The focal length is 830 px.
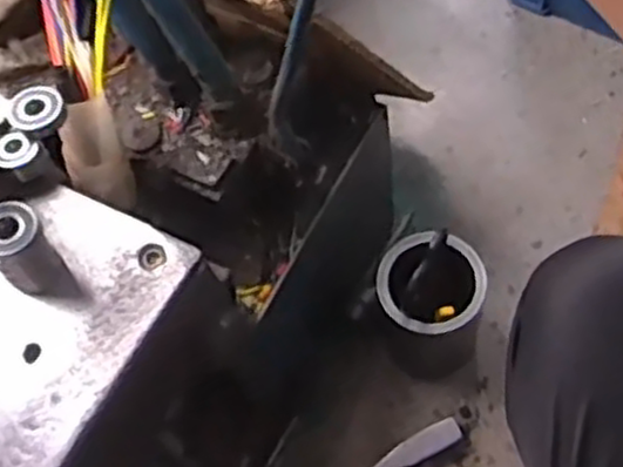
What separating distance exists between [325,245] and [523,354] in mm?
450

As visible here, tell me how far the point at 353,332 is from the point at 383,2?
562 mm

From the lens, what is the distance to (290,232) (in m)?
0.85

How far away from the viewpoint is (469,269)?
91.2 centimetres

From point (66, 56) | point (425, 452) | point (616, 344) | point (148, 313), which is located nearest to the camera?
point (616, 344)

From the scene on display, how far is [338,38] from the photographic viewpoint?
822 millimetres

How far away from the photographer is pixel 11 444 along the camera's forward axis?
592 millimetres

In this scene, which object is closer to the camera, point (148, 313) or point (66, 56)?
point (148, 313)

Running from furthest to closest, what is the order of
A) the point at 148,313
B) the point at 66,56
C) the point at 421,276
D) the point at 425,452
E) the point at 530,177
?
the point at 530,177
the point at 425,452
the point at 421,276
the point at 66,56
the point at 148,313

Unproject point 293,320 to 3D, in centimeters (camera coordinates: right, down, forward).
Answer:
(-1.9, 10.5, 101.0)

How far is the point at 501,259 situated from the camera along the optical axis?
111.4 centimetres

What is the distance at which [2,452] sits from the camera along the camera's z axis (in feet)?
1.93

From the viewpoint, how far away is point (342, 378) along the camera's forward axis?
1.02 meters

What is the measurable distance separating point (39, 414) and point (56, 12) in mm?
306

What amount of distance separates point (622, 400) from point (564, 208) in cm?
63.3

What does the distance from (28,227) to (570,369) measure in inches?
14.83

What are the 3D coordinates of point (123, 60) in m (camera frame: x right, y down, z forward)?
(-0.172, -0.162, 0.843)

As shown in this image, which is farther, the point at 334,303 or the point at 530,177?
the point at 530,177

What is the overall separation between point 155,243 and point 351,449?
1.527 feet

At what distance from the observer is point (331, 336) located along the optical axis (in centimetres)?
101.9

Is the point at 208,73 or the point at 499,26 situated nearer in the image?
the point at 208,73

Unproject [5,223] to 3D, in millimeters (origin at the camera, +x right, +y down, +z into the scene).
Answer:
(-200, -5, 601)

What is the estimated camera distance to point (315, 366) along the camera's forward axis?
3.331 ft
